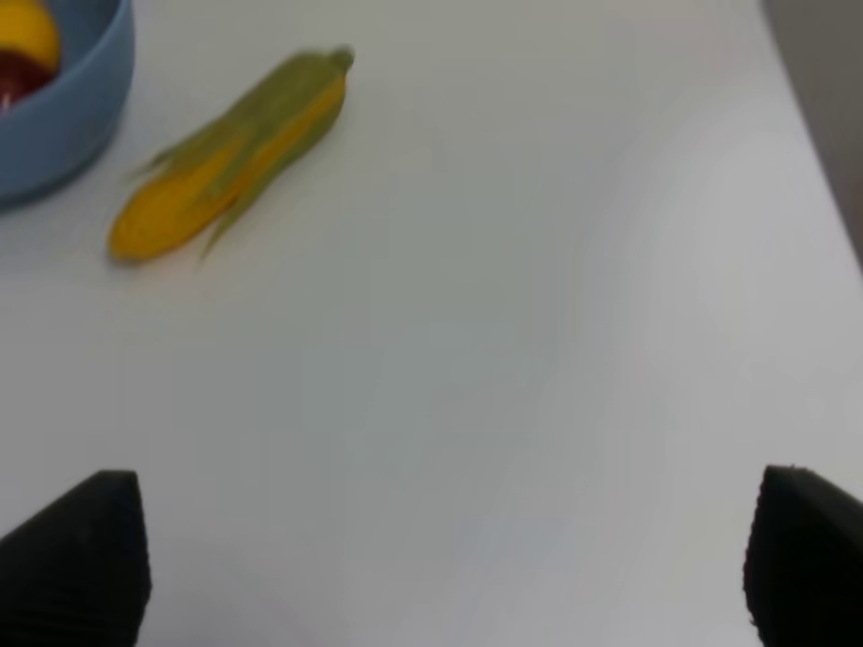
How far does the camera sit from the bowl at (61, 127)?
about 445mm
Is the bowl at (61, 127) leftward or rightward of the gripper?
left
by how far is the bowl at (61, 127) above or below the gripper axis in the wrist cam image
5mm up
